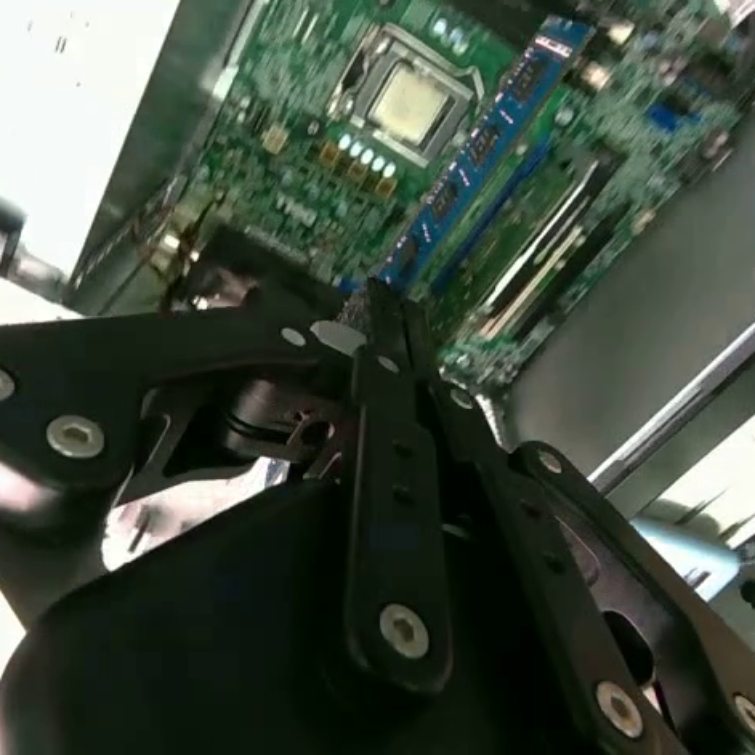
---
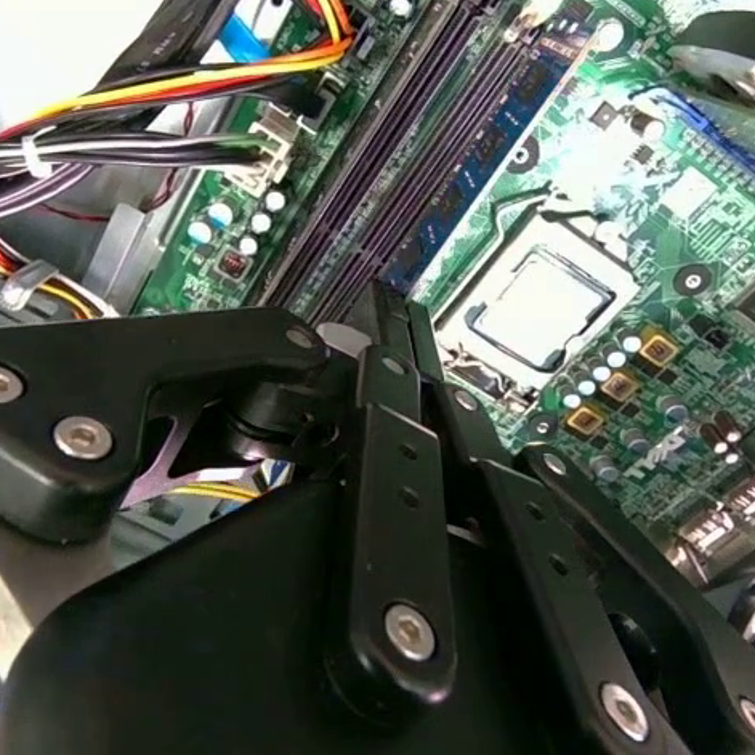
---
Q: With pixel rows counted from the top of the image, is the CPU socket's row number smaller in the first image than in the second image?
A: yes
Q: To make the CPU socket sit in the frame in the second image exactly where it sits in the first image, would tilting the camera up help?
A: no
